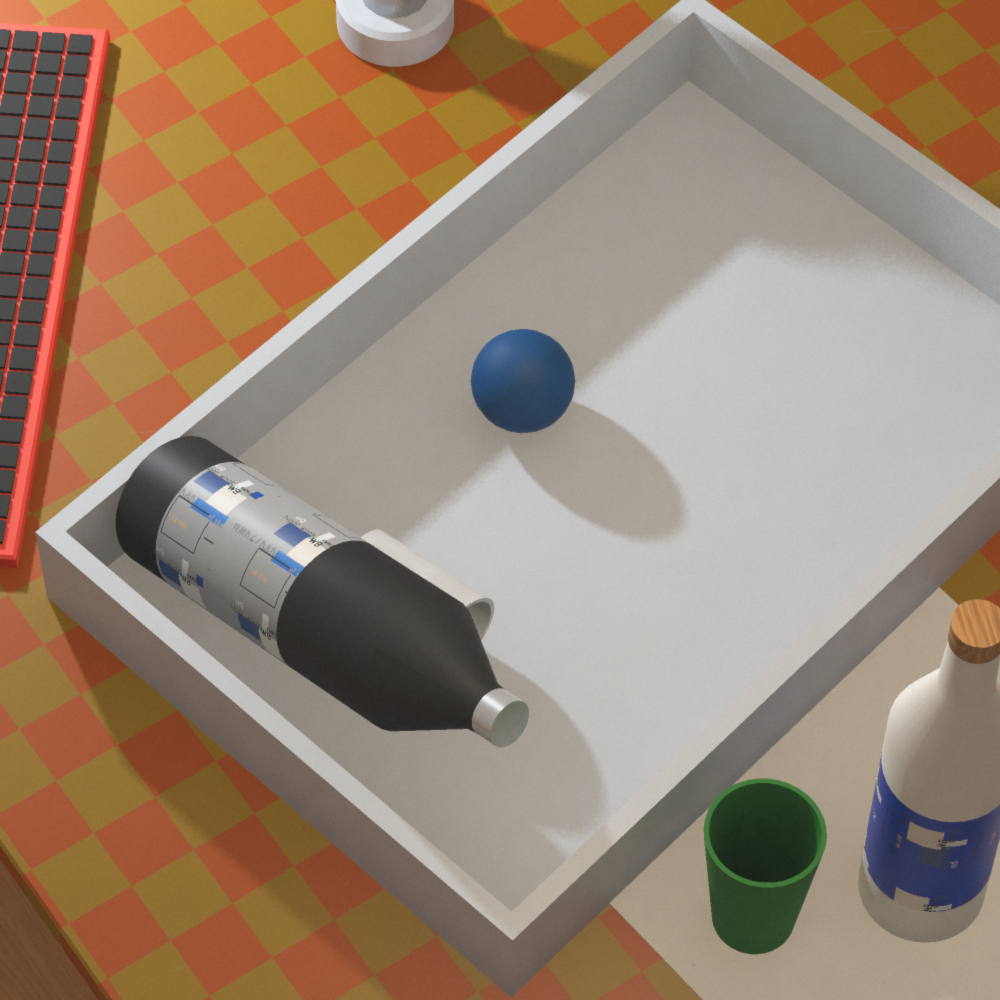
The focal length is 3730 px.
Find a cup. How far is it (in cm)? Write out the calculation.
Position in the image: (762, 850)
Edge pixels: (707, 866), (817, 866)
Size in the image = 817 - 707 = 110 px
Physical size: about 6.3 cm
Depth = focal length * physical size / size in the image = 3730 * 6.3 / 110 = 213.6 cm
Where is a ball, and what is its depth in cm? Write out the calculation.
Position in the image: (523, 381)
Edge pixels: (471, 381), (574, 381)
Size in the image = 574 - 471 = 103 px
Physical size: about 6.5 cm
Depth = focal length * physical size / size in the image = 3730 * 6.5 / 103 = 235.4 cm
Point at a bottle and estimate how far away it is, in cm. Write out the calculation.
Position in the image: (312, 593)
Edge pixels: (286, 664), (367, 542)
Size in the image = sqrt((367 - 286)^2 + (664 - 542)^2) = 146 px
Physical size: about 8.7 cm
Depth = focal length * physical size / size in the image = 3730 * 8.7 / 146 = 222.3 cm
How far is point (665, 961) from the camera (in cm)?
220.4
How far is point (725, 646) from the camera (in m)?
2.319
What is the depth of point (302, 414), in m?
2.413
